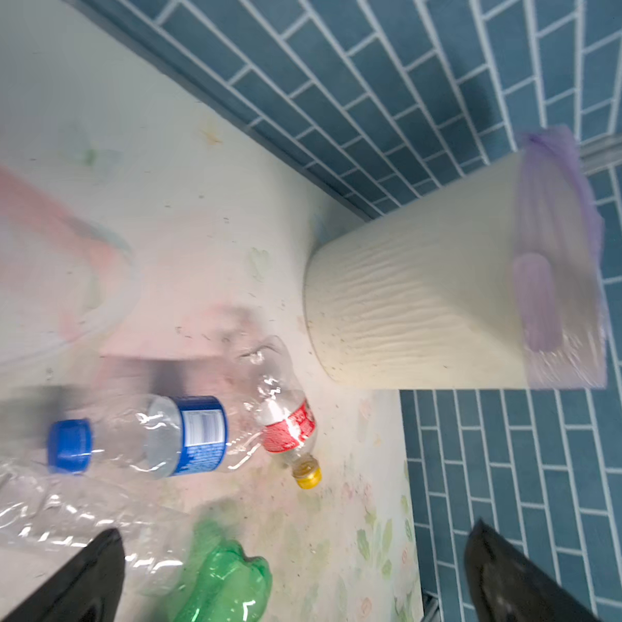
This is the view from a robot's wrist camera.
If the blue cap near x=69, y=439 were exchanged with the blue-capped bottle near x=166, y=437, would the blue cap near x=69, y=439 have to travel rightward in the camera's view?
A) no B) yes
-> B
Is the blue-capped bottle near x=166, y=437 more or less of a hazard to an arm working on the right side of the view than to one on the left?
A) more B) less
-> B
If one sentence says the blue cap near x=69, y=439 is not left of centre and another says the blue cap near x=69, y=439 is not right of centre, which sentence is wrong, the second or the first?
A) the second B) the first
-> B
